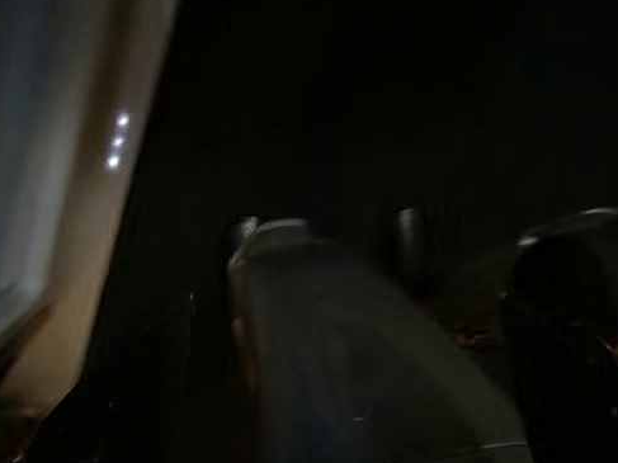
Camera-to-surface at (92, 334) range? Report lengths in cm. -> 64.4 centimetres.
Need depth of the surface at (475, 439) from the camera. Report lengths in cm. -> 11.7 centimetres.
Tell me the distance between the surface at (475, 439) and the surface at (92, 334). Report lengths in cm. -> 61.8 centimetres.
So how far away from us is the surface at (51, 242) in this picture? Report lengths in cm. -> 62.3 centimetres.
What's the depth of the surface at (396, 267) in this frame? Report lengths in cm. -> 69.1 centimetres.
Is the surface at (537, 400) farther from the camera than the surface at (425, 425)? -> No.
